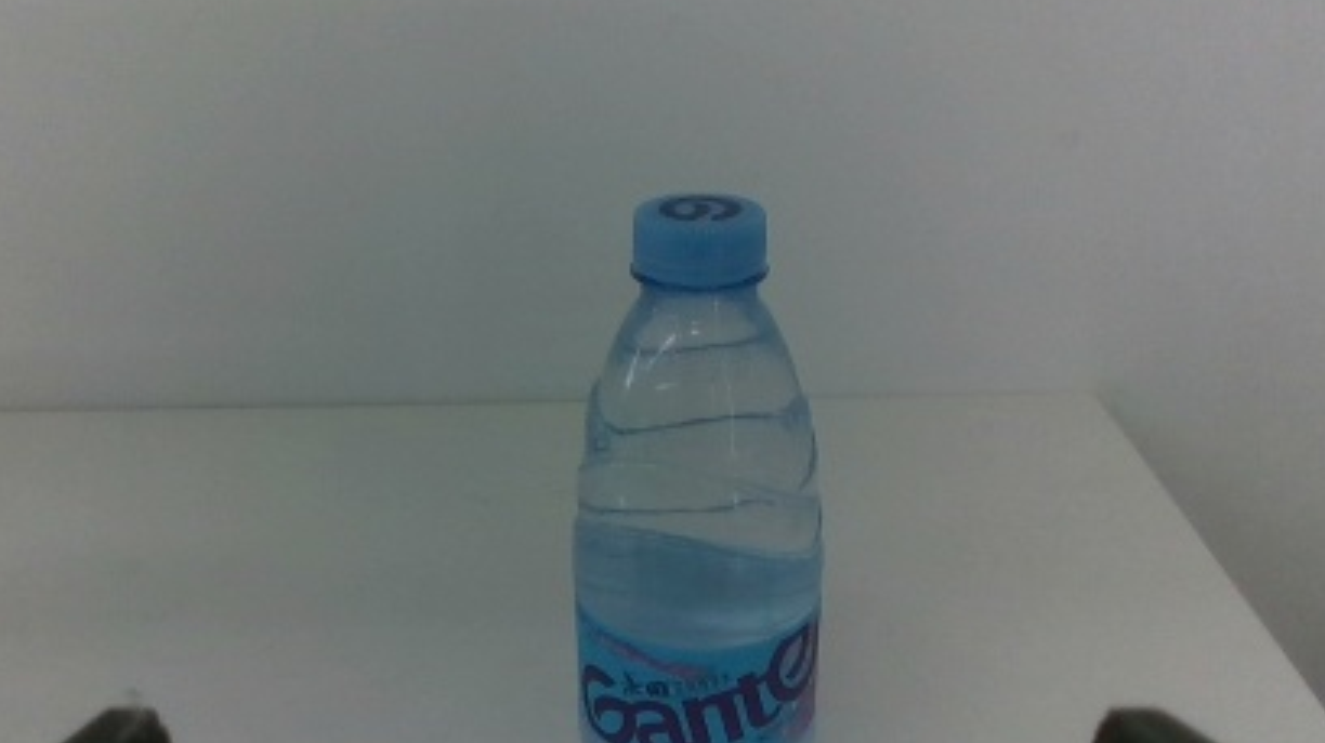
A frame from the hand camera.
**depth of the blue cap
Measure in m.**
0.34

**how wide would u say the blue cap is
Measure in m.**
0.03

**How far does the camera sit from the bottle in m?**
0.36

